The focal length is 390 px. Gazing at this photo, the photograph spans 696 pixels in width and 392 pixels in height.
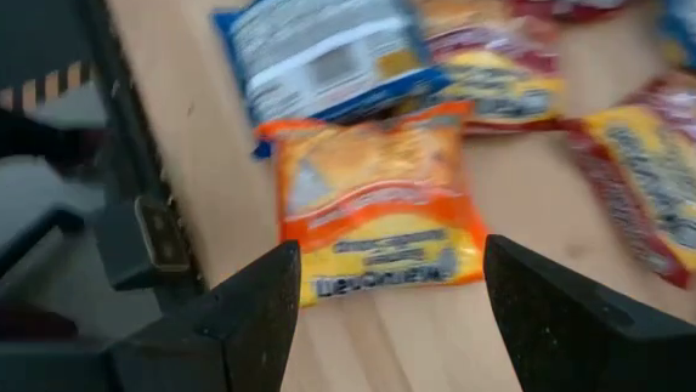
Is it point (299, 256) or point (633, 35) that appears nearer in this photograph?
point (299, 256)

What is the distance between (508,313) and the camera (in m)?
0.091

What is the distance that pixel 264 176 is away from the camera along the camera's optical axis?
0.915 feet

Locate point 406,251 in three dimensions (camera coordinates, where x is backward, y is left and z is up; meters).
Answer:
(-0.228, -0.034, -0.032)

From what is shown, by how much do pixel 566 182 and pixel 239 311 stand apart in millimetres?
284

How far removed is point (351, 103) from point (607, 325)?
20.7cm

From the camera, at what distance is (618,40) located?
0.314 metres

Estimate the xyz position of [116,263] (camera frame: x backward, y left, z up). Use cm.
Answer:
(-20.6, 12.0, -3.5)

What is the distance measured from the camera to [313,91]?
0.249 metres

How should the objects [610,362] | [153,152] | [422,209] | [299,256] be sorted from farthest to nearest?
[153,152]
[422,209]
[299,256]
[610,362]

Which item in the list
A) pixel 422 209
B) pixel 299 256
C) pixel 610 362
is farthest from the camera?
pixel 422 209

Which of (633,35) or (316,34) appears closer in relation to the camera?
(316,34)

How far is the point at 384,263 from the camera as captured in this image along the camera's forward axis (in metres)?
0.228

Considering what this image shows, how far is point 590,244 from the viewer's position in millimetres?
275

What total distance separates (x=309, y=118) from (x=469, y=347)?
7.19 inches

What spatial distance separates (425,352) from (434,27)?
0.221m

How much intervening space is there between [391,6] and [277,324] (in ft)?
0.749

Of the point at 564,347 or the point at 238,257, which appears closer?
the point at 564,347

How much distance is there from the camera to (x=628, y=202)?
261 mm

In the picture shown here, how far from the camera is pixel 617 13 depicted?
31.8 cm

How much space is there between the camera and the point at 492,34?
10.83 inches

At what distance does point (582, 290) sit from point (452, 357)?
20.4cm

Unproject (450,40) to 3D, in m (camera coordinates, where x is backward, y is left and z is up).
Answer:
(-0.270, -0.071, 0.108)
